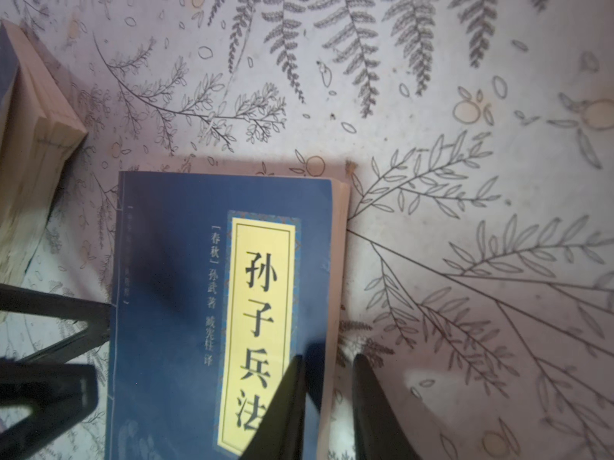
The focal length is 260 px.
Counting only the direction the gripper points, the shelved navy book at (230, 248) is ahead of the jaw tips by 0.035 m.
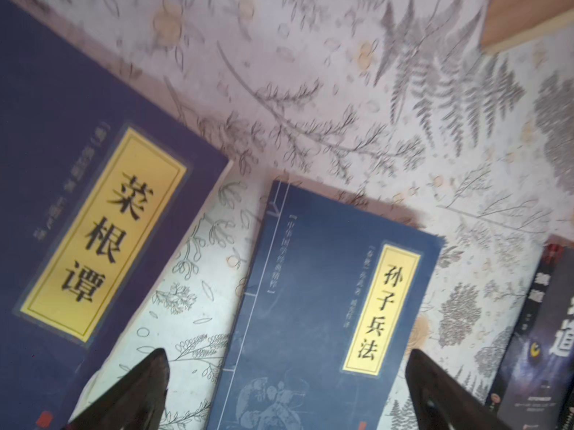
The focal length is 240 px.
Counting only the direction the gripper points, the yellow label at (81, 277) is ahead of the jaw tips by 0.027 m.
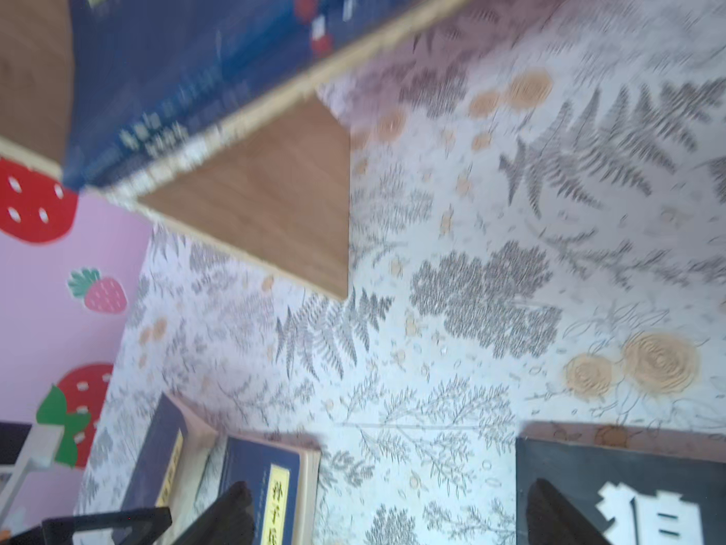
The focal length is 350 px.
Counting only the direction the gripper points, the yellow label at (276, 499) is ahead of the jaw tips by 0.153 m.
